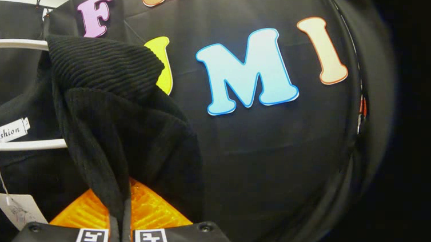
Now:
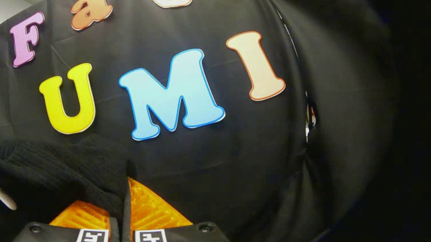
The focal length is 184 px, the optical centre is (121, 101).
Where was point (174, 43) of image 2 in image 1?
[249, 22]
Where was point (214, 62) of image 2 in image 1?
[288, 42]
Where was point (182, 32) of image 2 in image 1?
[255, 12]
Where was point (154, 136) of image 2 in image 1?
[230, 112]
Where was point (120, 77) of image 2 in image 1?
[197, 51]
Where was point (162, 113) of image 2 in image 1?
[239, 89]
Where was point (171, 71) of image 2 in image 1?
[248, 47]
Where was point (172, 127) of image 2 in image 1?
[248, 103]
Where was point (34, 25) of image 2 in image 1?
[103, 2]
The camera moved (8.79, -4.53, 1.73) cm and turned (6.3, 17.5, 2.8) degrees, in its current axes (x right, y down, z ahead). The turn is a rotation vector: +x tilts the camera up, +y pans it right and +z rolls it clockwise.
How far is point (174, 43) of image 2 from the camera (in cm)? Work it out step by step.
In image 1: (249, 22)
Lens distortion: too large to triangulate
Estimated depth ≈ 67.4 cm
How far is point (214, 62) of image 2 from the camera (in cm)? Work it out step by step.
In image 1: (288, 42)
Lens distortion: too large to triangulate
Estimated depth ≈ 60.2 cm
